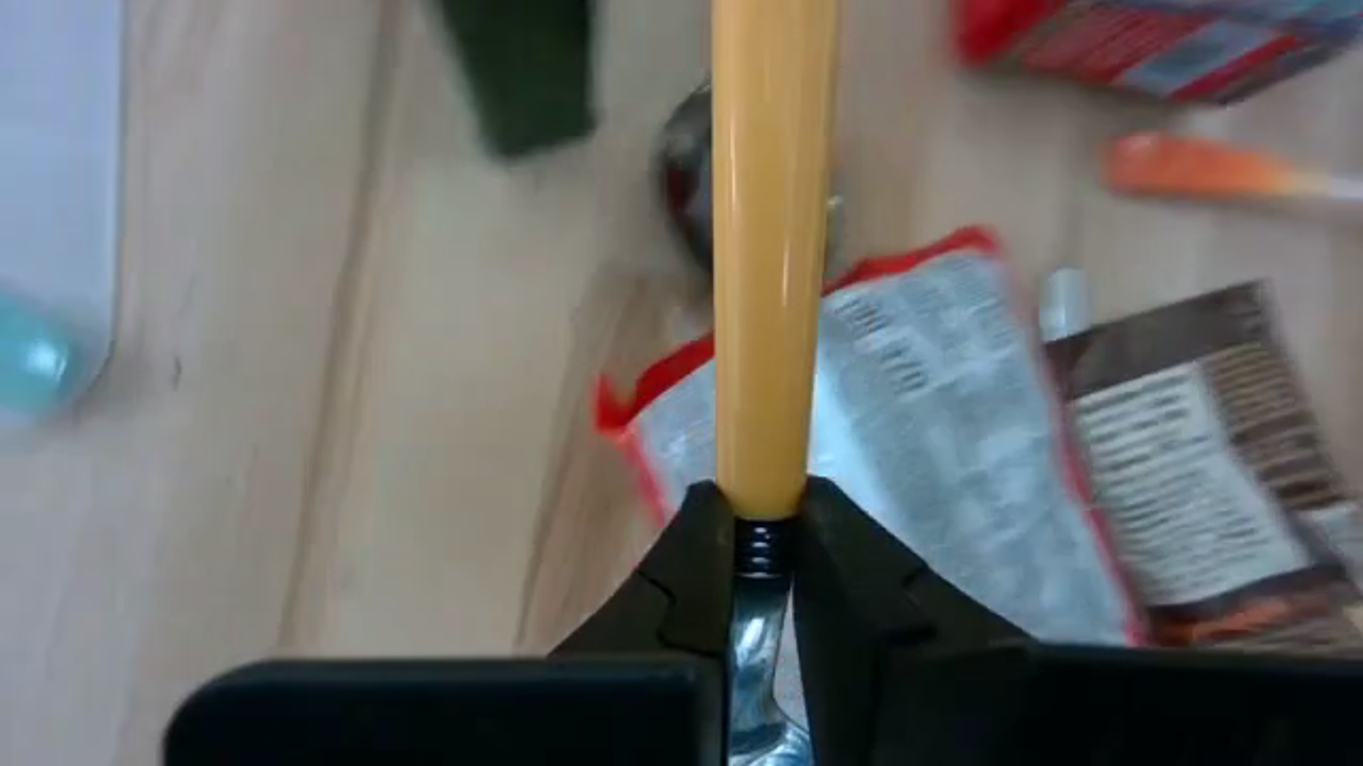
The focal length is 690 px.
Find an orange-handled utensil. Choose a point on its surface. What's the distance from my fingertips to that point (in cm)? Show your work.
Where the fingertips would meet: at (751, 510), depth: about 11.0 cm
Orange-handled utensil: at (767, 254), depth: about 9.1 cm
Forward = object depth - fingertip depth = 9.1 - 11.0 = -1.9 cm
Right of the fingertips: about 0.0 cm
Down from the fingertips: about -3.7 cm
Total distance = sqrt(forward^2 + right^2 + down^2) = sqrt((-1.9)^2 + 0.0^2 + (-3.7)^2) = 4.2 cm
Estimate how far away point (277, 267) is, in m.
0.167
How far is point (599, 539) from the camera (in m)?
0.179
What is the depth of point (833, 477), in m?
0.143
